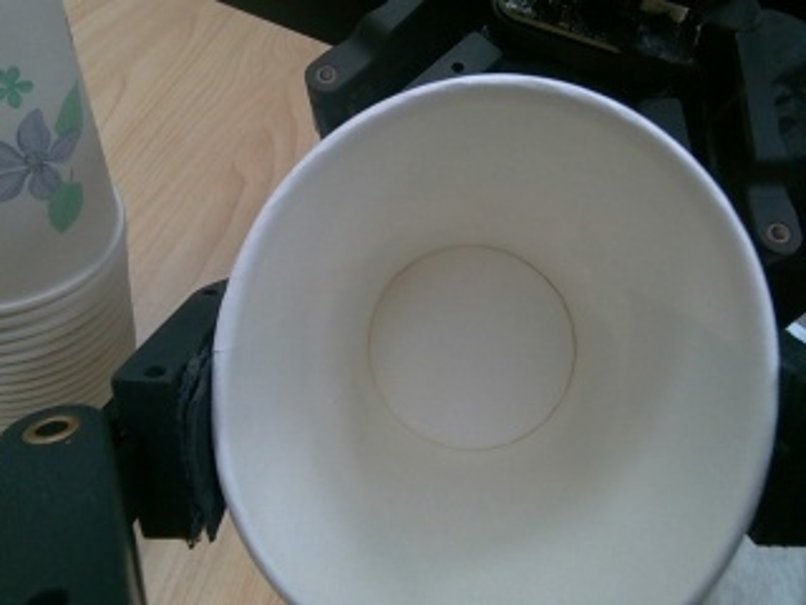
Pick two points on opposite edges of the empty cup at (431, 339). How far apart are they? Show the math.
Physical span ≈ 6.9 cm
Endpoints: (215, 339), (774, 339)
Span in the image = 774 - 215 = 559 px
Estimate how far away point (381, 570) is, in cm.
7.4
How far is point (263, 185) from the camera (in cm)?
34.3
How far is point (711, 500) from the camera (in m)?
0.07
